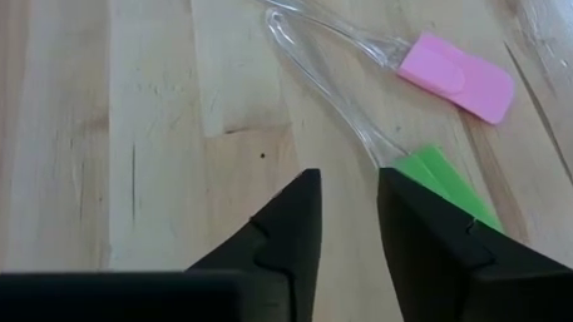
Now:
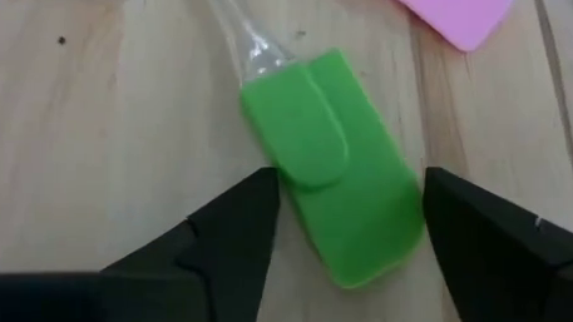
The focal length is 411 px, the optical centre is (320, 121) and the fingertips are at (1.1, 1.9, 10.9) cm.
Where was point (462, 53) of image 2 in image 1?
[493, 125]
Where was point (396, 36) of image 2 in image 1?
[453, 122]
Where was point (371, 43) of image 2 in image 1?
[439, 127]
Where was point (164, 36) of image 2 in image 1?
[324, 143]
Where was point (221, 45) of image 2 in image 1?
[360, 143]
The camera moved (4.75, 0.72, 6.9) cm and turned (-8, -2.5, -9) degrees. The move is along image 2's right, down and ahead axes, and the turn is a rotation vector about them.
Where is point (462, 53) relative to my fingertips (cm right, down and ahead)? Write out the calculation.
Match in image 1: (493, 125)
Lens distortion: small
Corrected for the turn = (493, 125) rotated by (8, 2.5, 9) degrees = (517, 96)
Disparity in x = 517 − 462 = 55 px
Pixels from centre = 517 − 320 = 197 px
Depth = (focal length × move right − pixels from centre × move ahead) ÷ disparity = (411 × 4.75 − 197 × 6.9) ÷ 55 = (1952.25 − 1359.3) ÷ 55 = 592.95 ÷ 55 = 10.8 cm
Right of the camera = (x − centre x) × depth ÷ focal length = (462 − 320) × 10.8 ÷ 411 = 3.7 cm
Down from the camera = (y − centre y) × depth ÷ focal length = (53 − 121) × 10.8 ÷ 411 = -1.8 cm
From the fingertips = (right, down, depth) − fingertips = (3.7, -1.8, 10.8) − (1.1, 1.9, 10.9) = (2.6, -3.7, -0.1) cm
Is that point where the fingertips would close? no
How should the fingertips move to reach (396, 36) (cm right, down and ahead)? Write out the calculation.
Match in image 1: (453, 122)
Lens distortion: small
Corrected for the turn = (453, 122) rotated by (8, 2.5, 9) degrees = (477, 87)
Disparity in x = 477 − 396 = 81 px
Pixels from centre = 477 − 320 = 157 px
Depth = (focal length × move right − pixels from centre × move ahead) ÷ disparity = (411 × 4.75 − 157 × 6.9) ÷ 81 = (1952.25 − 1083.3) ÷ 81 = 868.95 ÷ 81 = 10.7 cm
Right of the camera = (x − centre x) × depth ÷ focal length = (396 − 320) × 10.7 ÷ 411 = 2.0 cm
Down from the camera = (y − centre y) × depth ÷ focal length = (36 − 121) × 10.7 ÷ 411 = -2.2 cm
From the fingertips = (right, down, depth) − fingertips = (2.0, -2.2, 10.7) − (1.1, 1.9, 10.9) = (0.9, -4.1, -0.2) cm
Is that point where the fingertips would close? no
